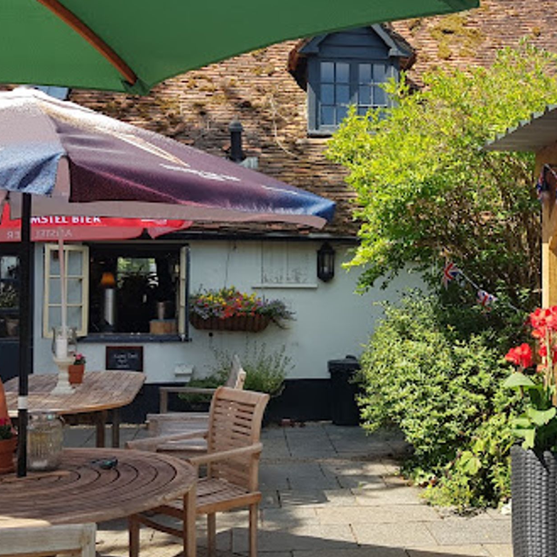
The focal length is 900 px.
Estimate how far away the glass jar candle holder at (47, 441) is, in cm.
399.0
